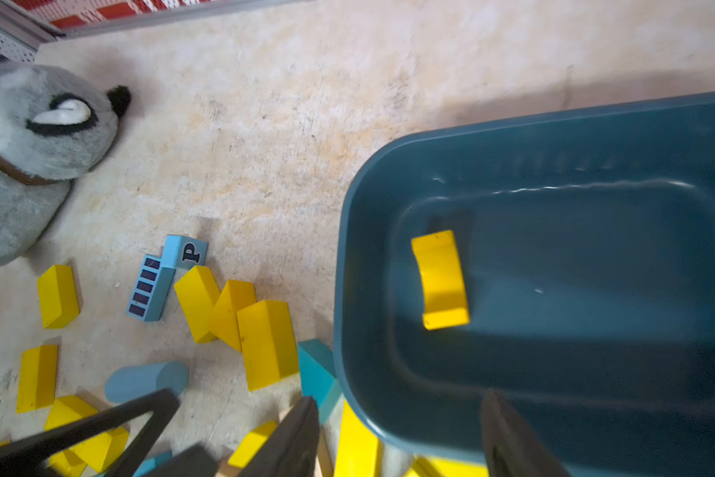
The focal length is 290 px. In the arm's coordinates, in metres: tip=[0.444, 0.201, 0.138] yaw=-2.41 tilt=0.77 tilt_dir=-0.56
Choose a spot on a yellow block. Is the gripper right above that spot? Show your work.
Yellow block: pixel (435, 247)
Where the gripper would land: (441, 378)
Offset right in the picture ≈ 0.003 m
Offset up in the picture ≈ 0.078 m
Picture right, in the arm's axes = (cos(yaw), sin(yaw)) = (cos(-2.41), sin(-2.41)) = (-0.744, -0.668)
Picture up, in the arm's axes = (-sin(yaw), cos(yaw)) = (0.668, -0.744)
Move = offset right × picture right + offset up × picture up = 0.003 × (-0.744, -0.668) + 0.078 × (0.668, -0.744) = (0.050, -0.060) m
New position = tip + move = (0.444, 0.201) + (0.050, -0.060) = (0.494, 0.141) m
Length of the move = √(0.050² + (-0.060)²) = 0.078 m
Lined up (within 0.02 m)? 0.078 ≥ 0.02, so no
